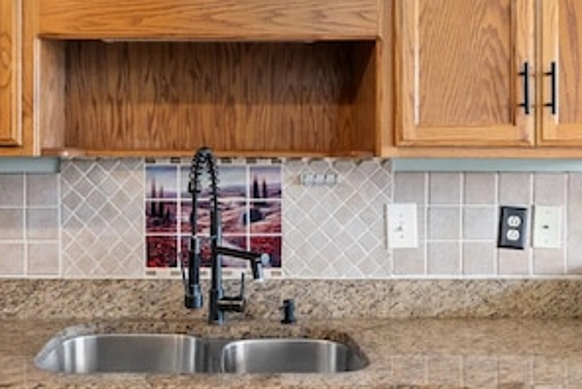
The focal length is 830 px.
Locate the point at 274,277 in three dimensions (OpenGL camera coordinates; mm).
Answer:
(-49, -231, -2340)

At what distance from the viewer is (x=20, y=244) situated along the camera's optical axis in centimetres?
229

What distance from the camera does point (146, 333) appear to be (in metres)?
2.26

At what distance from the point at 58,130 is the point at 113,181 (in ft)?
0.69

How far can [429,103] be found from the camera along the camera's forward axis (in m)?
2.04

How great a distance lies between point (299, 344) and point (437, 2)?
0.94 metres

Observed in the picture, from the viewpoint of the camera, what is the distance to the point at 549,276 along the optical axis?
2.41 metres

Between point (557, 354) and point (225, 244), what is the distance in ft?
2.94

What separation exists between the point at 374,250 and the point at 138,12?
0.93m

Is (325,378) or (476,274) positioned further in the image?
(476,274)

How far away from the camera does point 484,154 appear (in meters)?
2.06

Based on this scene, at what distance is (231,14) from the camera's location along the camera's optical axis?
6.53ft

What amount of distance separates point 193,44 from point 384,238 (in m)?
0.77

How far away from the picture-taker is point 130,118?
2322 mm

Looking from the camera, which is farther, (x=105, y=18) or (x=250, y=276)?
(x=250, y=276)

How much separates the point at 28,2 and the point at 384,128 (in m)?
0.91

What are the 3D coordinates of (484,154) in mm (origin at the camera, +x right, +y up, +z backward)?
(465, 100, -2064)

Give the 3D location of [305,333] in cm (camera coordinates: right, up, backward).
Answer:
(4, -36, -223)

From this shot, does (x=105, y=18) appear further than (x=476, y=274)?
No

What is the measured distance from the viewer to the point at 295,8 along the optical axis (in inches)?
78.9

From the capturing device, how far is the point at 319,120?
2366mm
